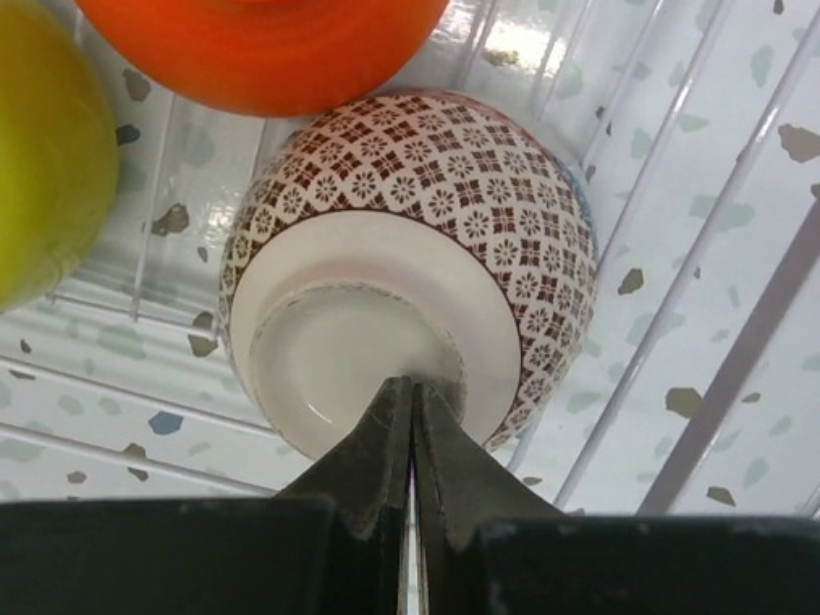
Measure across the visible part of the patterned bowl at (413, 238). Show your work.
Real size: about 10.1 cm
Edges: (222, 281), (593, 261)
Size in the image = sqrt((593 - 222)^2 + (281 - 261)^2) = 372 px
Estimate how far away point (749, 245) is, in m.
0.25
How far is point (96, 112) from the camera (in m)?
0.19
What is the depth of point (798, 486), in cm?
30.4
